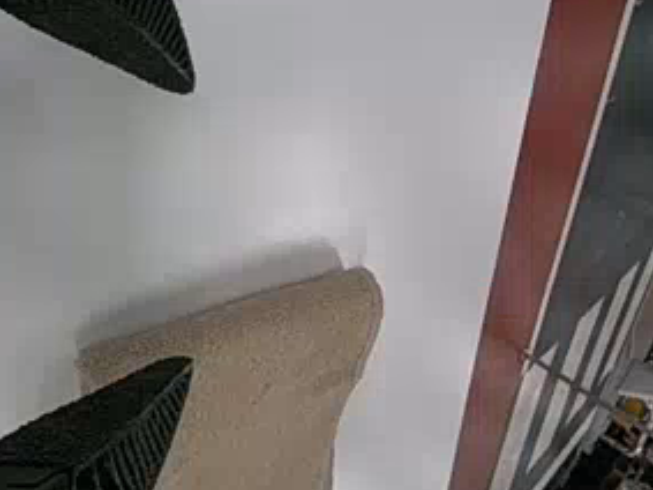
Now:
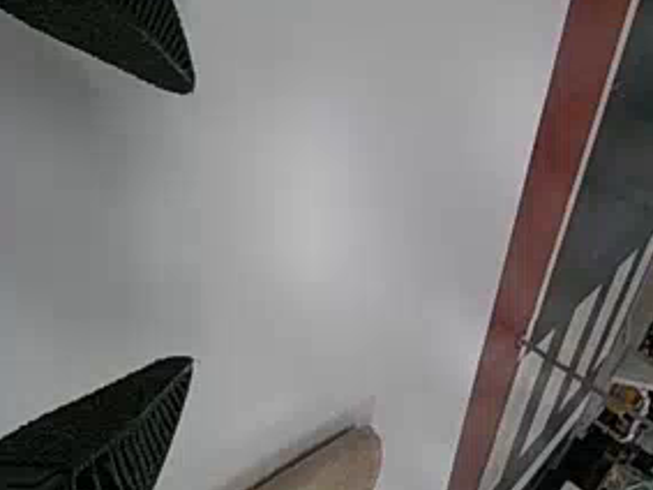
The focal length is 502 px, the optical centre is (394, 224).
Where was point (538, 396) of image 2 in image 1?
[543, 410]
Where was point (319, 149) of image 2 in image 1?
[305, 166]
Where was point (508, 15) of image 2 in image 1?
[485, 37]
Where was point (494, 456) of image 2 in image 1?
[500, 474]
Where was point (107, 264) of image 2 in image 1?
[105, 276]
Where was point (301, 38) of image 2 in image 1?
[284, 64]
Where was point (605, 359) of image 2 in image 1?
[610, 372]
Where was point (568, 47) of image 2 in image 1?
[563, 62]
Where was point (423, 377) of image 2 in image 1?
[416, 387]
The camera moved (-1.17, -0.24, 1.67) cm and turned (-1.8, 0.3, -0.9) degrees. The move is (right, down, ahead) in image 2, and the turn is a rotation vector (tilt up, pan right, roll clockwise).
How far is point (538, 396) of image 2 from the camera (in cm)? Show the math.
Same point in image 1: (543, 410)
Lens distortion: small
With the camera's turn undone = (543, 410) rotated by (1.8, -0.3, 0.9) degrees = (536, 394)
Shift in x = 536 − 538 = -2 px, too small to triangulate
Depth ≈ 469.0 cm
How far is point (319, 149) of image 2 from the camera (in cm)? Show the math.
Same point in image 1: (305, 166)
Lens distortion: small
With the camera's turn undone = (305, 166) rotated by (1.8, -0.3, 0.9) degrees = (303, 148)
Shift in x = 303 − 319 = -16 px
Pixels from centre = 303 − 394 = -91 px
Depth = (focal length × move right − pixels from centre × move ahead) / shift = (502 × (-1.17) − (-91) × 1.67) / (-16) = (-587.34 − (-151.97)) / (-16) = -435.37 / (-16) = 27.2 cm
